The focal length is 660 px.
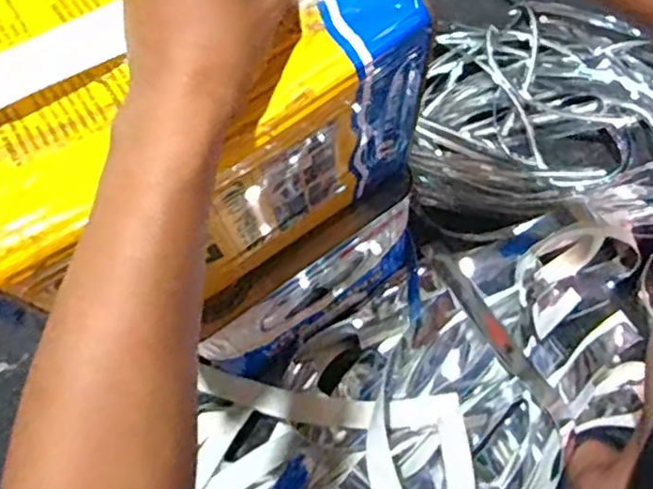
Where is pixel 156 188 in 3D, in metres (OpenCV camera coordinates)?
(-0.070, -0.025, 0.281)

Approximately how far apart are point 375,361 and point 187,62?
527 millimetres

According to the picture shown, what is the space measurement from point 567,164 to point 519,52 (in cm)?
15.5

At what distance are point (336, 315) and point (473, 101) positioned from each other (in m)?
0.325

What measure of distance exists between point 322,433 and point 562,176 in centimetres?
40.1

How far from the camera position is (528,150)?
0.799 metres

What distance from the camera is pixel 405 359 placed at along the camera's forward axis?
0.733 metres

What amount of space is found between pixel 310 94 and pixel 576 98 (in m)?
0.586

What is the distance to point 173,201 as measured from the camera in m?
0.281

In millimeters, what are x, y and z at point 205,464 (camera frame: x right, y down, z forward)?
(-117, 214, 713)

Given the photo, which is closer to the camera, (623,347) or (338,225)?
(338,225)

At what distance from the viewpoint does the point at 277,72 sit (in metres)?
0.334

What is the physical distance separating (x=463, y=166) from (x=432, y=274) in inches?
5.42

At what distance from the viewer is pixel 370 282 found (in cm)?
72.8

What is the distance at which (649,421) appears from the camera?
519mm

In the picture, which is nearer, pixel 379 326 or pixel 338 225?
pixel 338 225

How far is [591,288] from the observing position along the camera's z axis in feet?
2.507

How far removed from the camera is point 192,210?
29.0 cm

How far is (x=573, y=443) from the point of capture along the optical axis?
647mm

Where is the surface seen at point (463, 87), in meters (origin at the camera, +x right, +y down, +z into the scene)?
(0.176, -0.202, 0.818)
